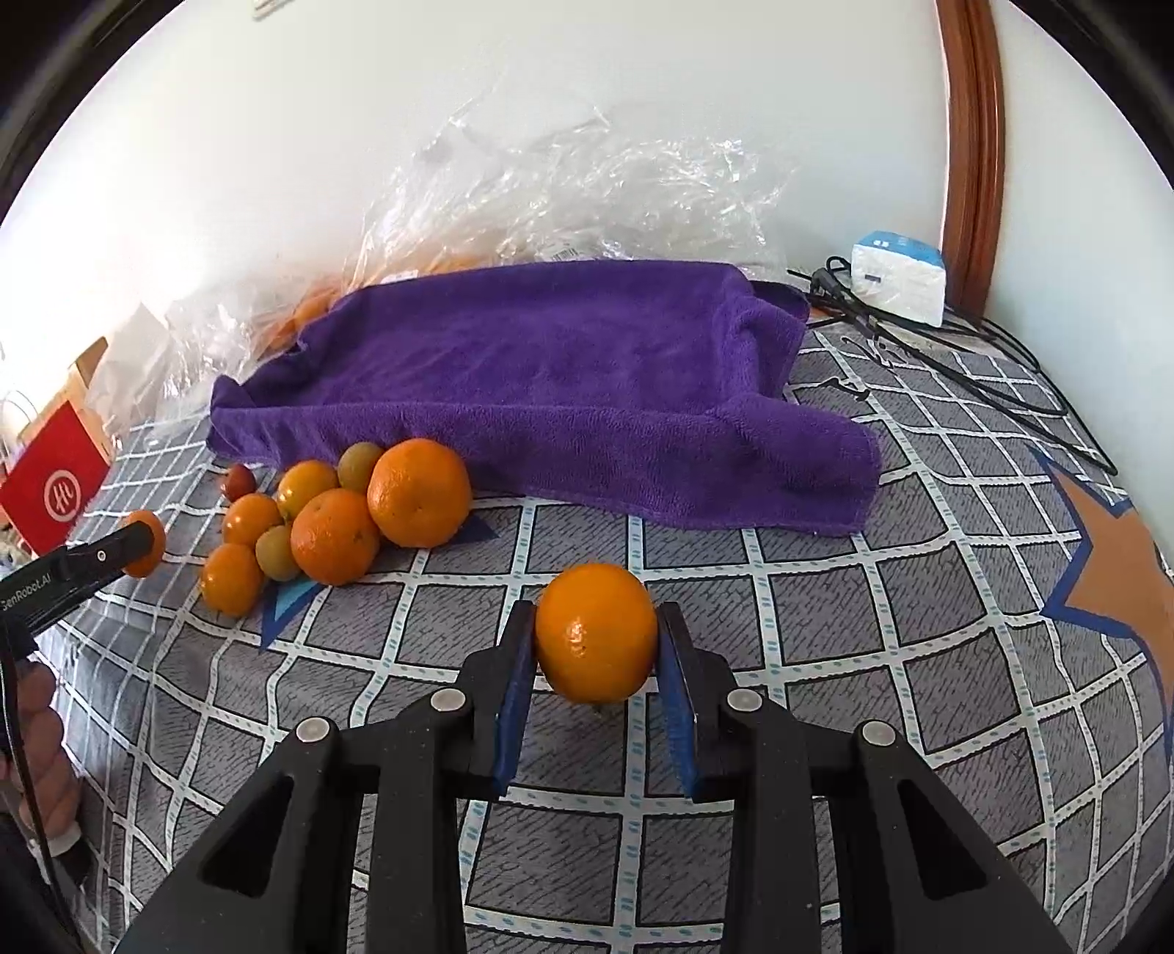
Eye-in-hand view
0.5 inches wide hole, the smaller orange pass or not
Write 1 for yes and 0 for no.
0

Which object, the smaller orange or the purple towel, has more distance to the camera? Tell me briefly.
The purple towel is further away.

